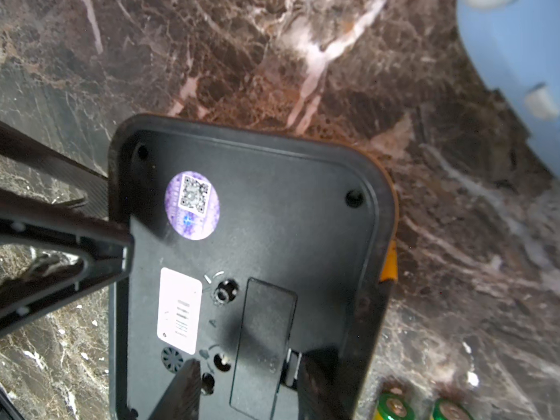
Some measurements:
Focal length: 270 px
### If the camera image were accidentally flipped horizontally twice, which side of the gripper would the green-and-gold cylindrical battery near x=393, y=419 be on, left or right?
right

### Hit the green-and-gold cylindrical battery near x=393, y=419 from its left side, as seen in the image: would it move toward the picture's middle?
no

